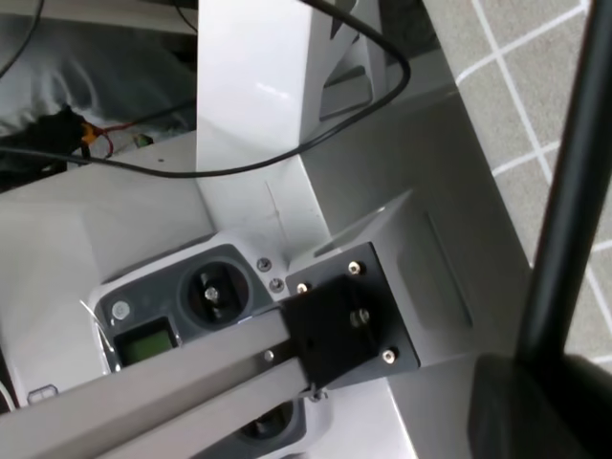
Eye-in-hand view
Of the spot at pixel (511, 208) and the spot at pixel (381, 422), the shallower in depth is the spot at pixel (511, 208).
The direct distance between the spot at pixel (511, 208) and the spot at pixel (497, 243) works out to 28.5 centimeters.
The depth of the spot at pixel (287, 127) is 45.5 centimeters.
